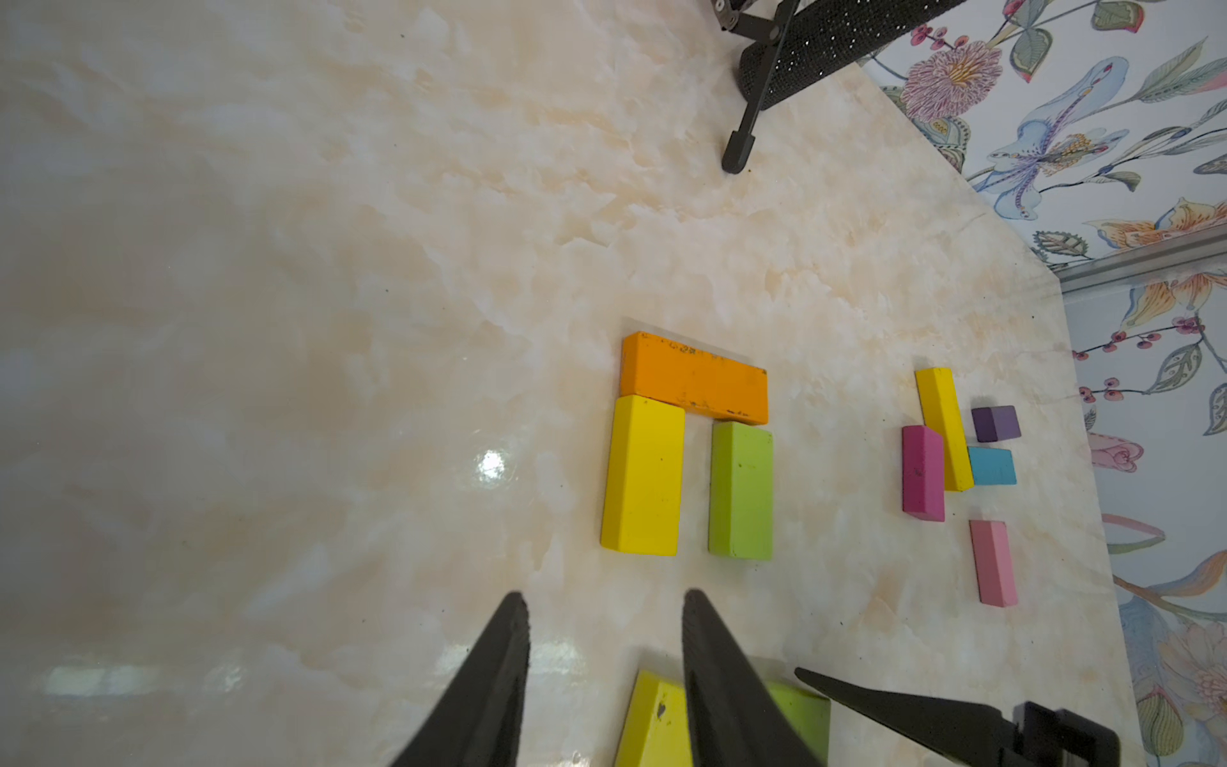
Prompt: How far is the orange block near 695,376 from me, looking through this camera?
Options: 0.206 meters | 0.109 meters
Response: 0.206 meters

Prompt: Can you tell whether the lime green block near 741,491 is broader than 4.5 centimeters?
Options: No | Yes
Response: No

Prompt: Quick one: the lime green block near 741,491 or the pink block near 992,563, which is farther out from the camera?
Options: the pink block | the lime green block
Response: the pink block

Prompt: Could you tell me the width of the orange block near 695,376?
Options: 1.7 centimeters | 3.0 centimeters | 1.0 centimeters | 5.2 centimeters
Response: 3.0 centimeters

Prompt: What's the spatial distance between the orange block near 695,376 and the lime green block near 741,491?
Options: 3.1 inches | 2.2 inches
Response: 2.2 inches

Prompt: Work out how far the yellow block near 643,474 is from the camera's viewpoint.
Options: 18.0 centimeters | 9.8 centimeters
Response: 18.0 centimeters

